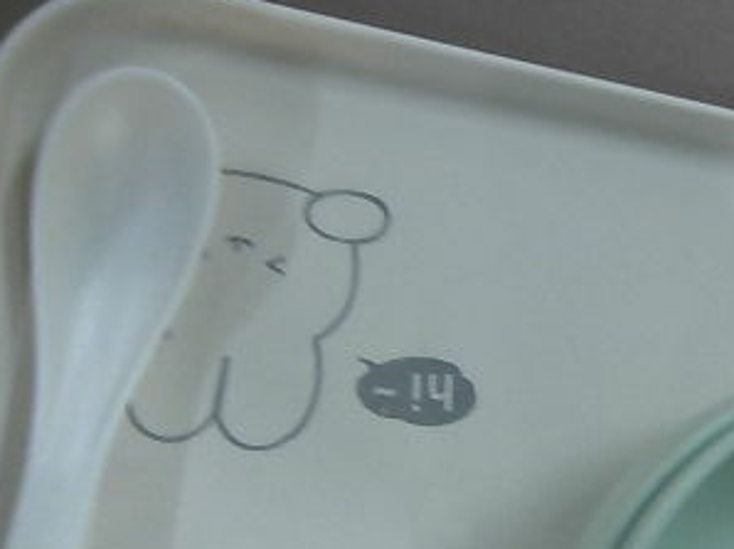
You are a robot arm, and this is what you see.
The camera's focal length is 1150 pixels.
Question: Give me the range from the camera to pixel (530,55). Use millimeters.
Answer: It's 274 mm away.

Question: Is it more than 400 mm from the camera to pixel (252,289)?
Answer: Nope.

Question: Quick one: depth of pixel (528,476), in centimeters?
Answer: Approximately 27.4 cm.

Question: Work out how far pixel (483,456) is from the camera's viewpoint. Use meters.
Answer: Depth: 0.273 m.

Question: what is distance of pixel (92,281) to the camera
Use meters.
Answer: About 0.247 m from the camera.

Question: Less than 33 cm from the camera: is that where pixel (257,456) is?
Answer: Yep.

